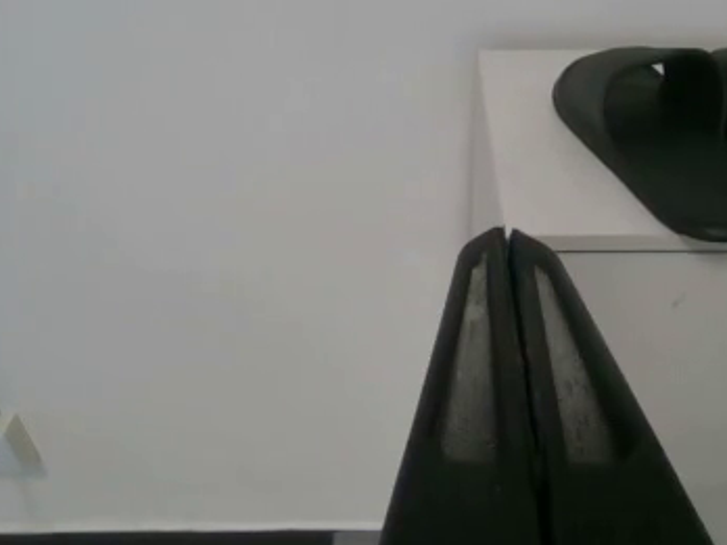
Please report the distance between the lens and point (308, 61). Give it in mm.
I'd estimate 498 mm.
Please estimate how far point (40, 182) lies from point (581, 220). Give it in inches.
~17.7 in
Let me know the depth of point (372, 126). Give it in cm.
It's 52.2 cm away.
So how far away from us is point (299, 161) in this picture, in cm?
It's roughly 54.3 cm from the lens.
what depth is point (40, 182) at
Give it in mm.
I'd say 570 mm.
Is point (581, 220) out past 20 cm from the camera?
Yes
